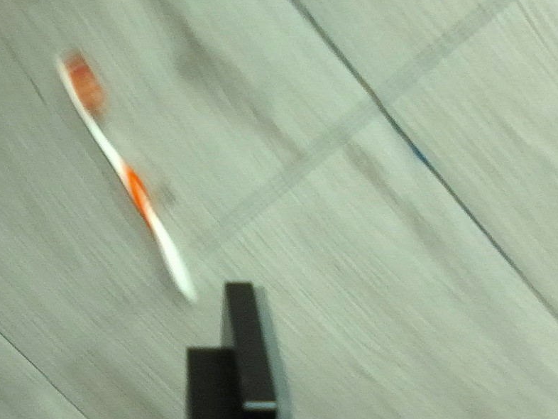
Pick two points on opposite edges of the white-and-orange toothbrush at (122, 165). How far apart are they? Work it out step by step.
Physical size ~ 16.8 cm
Edge pixels: (67, 55), (190, 302)
Size in pixels = sqrt((190 - 67)**2 + (302 - 55)**2) = 276 px
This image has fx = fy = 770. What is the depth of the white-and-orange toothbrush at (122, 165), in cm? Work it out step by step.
Distance = focal length * physical size / size in pixels = 770 * 16.8 / 276 = 46.9 cm
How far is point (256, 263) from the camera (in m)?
0.476
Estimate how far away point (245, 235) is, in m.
0.469
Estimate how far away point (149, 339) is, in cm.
52.9
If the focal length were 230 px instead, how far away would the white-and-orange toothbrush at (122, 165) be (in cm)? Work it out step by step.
Distance = focal length * physical size / size in pixels = 230 * 16.8 / 276 = 14.0 cm
